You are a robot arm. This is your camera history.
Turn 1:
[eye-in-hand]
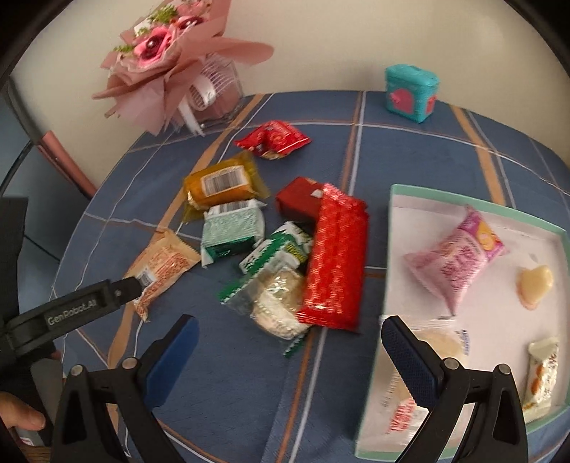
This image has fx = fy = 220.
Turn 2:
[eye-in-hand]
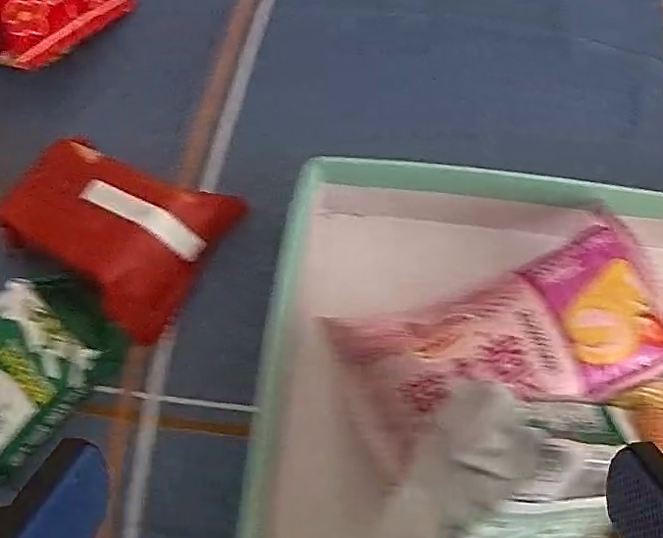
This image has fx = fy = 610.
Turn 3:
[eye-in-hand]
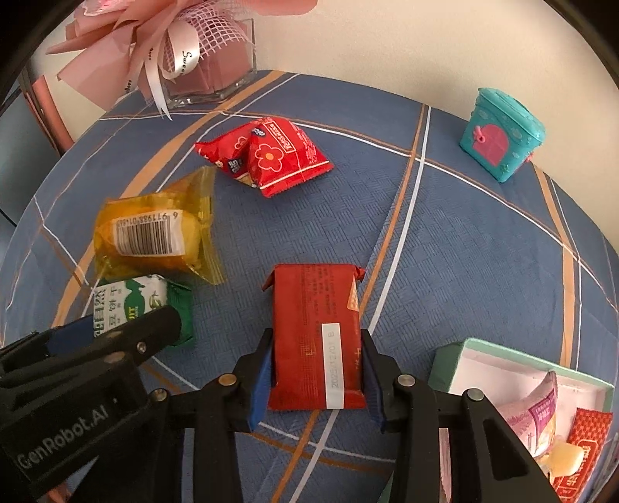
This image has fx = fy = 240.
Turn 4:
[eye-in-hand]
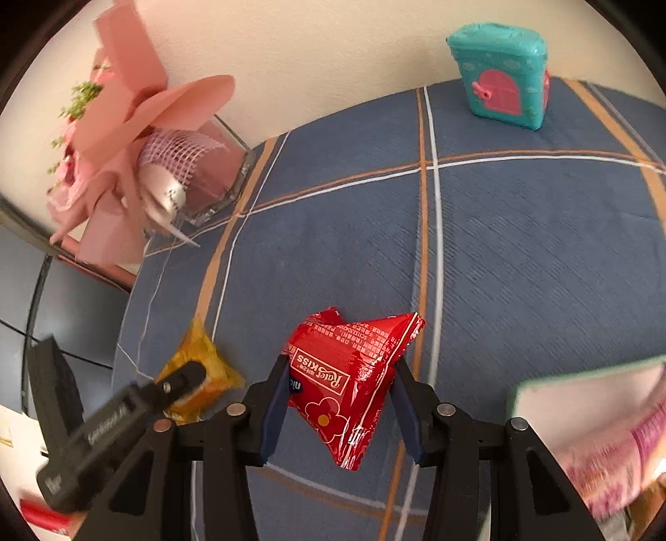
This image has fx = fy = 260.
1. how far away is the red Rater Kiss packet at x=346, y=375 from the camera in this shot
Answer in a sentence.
The depth at the red Rater Kiss packet at x=346, y=375 is 3.7in.
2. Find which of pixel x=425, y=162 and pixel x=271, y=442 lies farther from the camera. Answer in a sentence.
Of pixel x=425, y=162 and pixel x=271, y=442, the one farther from the camera is pixel x=425, y=162.
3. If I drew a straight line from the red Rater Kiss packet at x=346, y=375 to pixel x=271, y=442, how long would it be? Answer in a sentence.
Measured point to point, the red Rater Kiss packet at x=346, y=375 and pixel x=271, y=442 are 1.5in apart.
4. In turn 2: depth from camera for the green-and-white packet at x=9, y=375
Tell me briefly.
The depth of the green-and-white packet at x=9, y=375 is 6.6in.
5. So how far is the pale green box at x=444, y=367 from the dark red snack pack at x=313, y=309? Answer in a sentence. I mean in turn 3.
The estimated distance from the dark red snack pack at x=313, y=309 to the pale green box at x=444, y=367 is 2.9in.
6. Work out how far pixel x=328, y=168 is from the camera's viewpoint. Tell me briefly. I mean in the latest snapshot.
The z-distance from the camera to pixel x=328, y=168 is 9.0in.
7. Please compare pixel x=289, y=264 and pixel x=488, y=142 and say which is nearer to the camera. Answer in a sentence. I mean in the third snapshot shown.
Of pixel x=289, y=264 and pixel x=488, y=142, the lower depth value goes to pixel x=289, y=264.
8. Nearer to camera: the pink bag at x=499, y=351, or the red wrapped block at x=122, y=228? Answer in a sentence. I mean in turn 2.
Looking at the pink bag at x=499, y=351 and the red wrapped block at x=122, y=228, what sits nearer the lens is the pink bag.
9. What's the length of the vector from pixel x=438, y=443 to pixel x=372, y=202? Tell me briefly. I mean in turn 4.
Measured point to point, pixel x=438, y=443 and pixel x=372, y=202 are 6.5in apart.
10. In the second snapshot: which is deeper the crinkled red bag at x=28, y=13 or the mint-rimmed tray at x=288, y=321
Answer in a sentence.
From the camera's viewpoint, the farther of the crinkled red bag at x=28, y=13 and the mint-rimmed tray at x=288, y=321 is the crinkled red bag.
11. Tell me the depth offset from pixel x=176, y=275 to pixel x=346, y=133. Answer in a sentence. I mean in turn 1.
From the camera, pixel x=346, y=133 is more distant than pixel x=176, y=275 by 3.0in.
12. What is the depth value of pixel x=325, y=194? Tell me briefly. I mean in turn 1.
The distance from the camera to pixel x=325, y=194 is 7.4in.
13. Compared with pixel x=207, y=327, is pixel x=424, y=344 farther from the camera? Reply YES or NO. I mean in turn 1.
NO
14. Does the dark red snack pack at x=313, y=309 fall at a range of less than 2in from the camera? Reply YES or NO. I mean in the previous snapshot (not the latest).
NO
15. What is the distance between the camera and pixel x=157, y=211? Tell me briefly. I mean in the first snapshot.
In camera coordinates, pixel x=157, y=211 has a depth of 11.7in.
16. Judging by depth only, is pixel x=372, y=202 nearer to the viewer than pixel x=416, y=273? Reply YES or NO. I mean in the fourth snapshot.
NO
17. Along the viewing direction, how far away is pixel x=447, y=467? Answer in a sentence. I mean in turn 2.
From where the picture was taken, pixel x=447, y=467 is about 5.1in away.
